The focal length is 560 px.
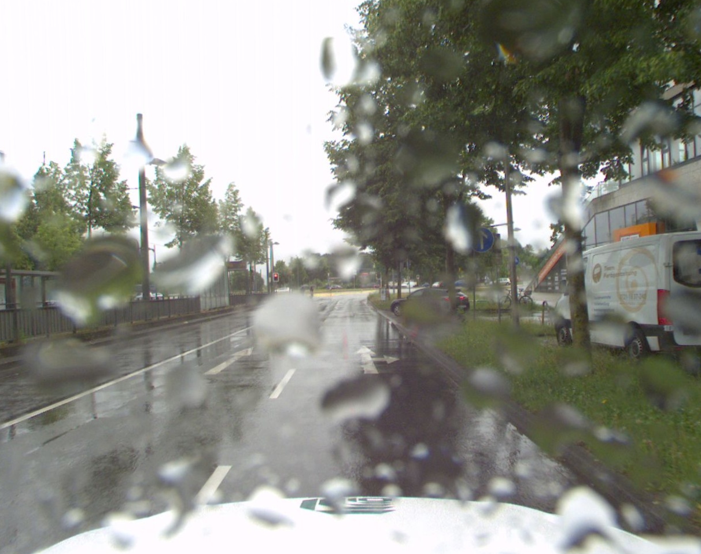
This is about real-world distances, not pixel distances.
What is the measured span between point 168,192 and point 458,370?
2184 cm

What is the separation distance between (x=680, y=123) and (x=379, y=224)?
30904mm

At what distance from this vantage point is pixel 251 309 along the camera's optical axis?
41333 millimetres

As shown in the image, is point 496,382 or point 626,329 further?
point 626,329

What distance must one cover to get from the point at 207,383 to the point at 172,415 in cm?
240

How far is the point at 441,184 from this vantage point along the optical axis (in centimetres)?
1638

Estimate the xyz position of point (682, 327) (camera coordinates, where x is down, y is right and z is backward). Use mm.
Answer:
(804, 5317, -9161)

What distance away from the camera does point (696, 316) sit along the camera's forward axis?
30.0 feet

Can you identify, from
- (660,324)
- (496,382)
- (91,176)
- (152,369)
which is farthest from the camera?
(91,176)

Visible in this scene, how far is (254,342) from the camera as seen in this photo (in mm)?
62268

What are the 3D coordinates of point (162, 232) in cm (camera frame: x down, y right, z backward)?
(-212, -920, -2700)

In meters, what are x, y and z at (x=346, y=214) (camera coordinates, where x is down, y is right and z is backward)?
(-3.99, -0.37, -36.69)

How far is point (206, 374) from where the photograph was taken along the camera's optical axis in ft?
34.3

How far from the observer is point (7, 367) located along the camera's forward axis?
11459mm

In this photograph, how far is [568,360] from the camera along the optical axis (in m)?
8.26

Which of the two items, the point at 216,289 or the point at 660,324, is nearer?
the point at 660,324

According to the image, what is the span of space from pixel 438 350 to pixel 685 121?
684cm

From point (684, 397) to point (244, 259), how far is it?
43878 mm

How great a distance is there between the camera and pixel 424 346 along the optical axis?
563 inches

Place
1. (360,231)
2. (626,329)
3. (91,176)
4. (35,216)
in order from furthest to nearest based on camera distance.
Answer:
(35,216), (360,231), (91,176), (626,329)

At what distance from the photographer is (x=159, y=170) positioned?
27.9 meters

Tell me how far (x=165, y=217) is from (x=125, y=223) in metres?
8.65

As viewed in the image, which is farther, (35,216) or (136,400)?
(35,216)
